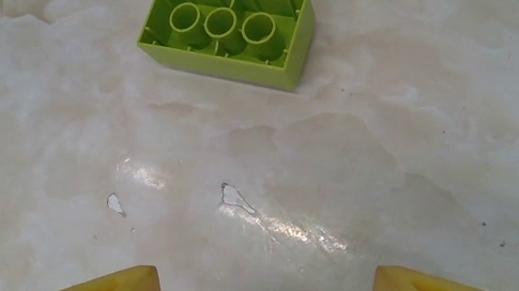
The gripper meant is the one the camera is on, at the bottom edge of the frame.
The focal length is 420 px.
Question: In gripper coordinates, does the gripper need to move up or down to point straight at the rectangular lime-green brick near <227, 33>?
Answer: It's up in the gripper's frame.

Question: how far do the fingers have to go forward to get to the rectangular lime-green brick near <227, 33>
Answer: Approx. 0.090 metres.

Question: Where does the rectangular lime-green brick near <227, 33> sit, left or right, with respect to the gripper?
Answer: Left, that's it.

